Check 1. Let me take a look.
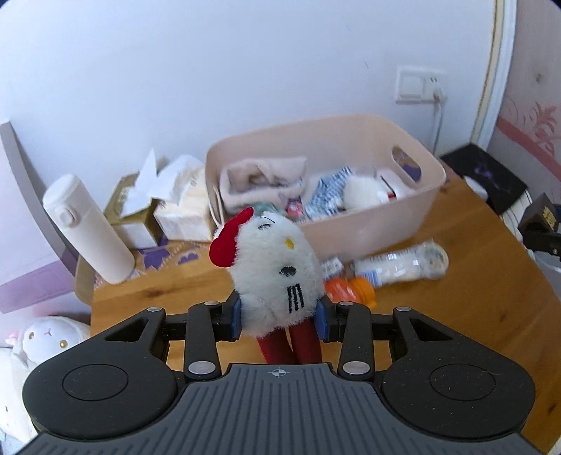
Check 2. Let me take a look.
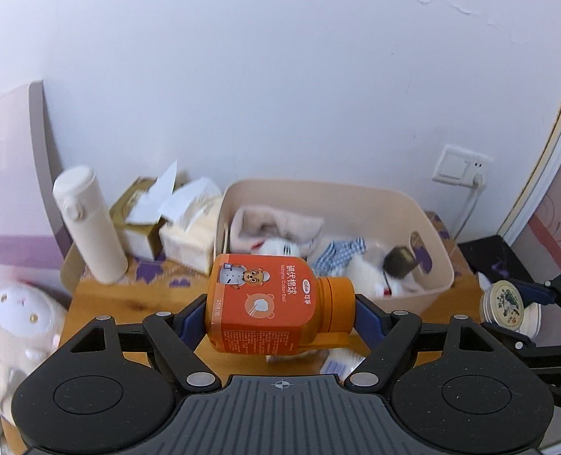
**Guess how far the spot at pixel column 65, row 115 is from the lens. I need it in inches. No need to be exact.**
14 inches

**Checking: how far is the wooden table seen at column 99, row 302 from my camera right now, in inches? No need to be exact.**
13 inches

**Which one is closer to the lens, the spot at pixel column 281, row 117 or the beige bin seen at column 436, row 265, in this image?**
the beige bin seen at column 436, row 265

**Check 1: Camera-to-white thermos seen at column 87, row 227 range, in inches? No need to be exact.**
10 inches

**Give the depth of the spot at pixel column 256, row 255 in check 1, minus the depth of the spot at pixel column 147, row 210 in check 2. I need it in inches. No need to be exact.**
-11 inches

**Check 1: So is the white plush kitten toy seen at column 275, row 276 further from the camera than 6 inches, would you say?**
nope

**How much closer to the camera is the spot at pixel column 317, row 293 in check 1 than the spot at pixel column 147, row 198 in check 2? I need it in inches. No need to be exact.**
11 inches

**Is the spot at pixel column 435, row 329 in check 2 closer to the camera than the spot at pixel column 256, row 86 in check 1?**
yep

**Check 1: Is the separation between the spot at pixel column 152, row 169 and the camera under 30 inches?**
yep

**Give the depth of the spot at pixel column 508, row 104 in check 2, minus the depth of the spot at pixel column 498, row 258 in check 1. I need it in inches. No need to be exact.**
4 inches

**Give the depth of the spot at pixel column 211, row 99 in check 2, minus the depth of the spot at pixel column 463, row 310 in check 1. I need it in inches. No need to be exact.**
4 inches

